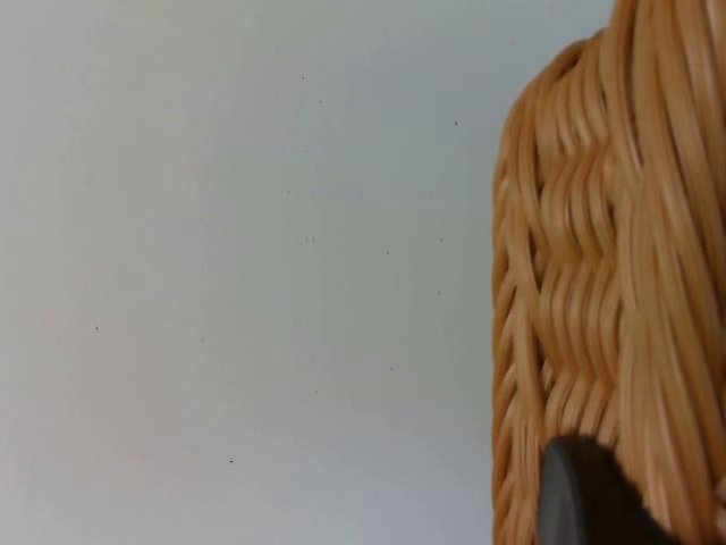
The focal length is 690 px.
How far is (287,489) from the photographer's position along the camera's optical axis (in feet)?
0.91

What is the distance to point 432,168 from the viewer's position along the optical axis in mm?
307

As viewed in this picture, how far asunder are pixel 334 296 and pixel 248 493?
0.08 meters

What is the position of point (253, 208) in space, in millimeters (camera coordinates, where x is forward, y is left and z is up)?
(275, 45, 30)

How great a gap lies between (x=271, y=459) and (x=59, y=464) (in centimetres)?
7.6

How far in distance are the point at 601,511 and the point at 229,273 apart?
0.20 meters

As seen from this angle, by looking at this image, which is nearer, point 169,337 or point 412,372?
point 169,337

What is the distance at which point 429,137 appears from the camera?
30.7 centimetres

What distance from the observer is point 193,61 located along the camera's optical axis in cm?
26.7

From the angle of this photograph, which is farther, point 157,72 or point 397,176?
point 397,176

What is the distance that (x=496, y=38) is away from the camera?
0.32 metres

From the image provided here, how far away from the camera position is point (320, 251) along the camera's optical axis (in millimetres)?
285

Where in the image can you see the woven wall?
[600, 284]

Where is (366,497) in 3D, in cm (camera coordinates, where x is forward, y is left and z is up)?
(29.2, 0.0, -8.9)

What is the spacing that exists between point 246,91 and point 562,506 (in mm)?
217

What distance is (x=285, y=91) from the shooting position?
0.922ft

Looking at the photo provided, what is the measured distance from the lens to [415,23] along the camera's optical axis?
0.30 metres

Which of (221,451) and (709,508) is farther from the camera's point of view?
(221,451)
